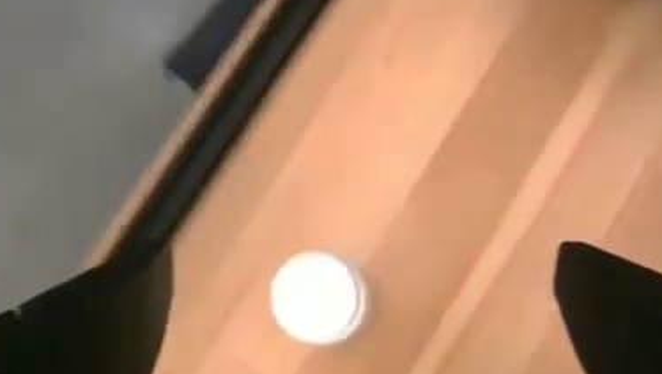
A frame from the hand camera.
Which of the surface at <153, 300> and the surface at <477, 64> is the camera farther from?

surface at <477, 64>

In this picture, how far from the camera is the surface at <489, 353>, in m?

0.29

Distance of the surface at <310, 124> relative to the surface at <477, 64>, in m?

0.10

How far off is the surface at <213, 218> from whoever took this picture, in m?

0.32

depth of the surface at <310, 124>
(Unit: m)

0.32

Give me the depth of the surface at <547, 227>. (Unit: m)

0.30

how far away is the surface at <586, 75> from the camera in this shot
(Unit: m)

0.31

